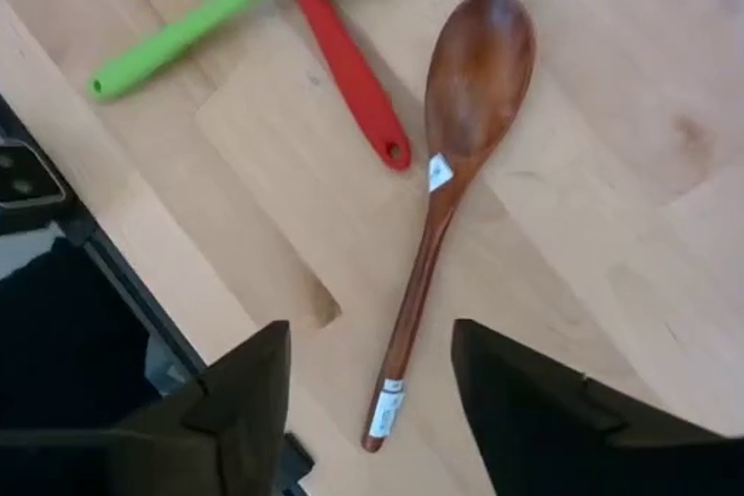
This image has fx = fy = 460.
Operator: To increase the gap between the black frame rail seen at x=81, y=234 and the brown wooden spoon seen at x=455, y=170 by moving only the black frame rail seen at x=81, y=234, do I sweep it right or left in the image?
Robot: left
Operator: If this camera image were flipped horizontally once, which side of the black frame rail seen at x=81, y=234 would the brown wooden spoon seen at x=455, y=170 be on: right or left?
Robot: left
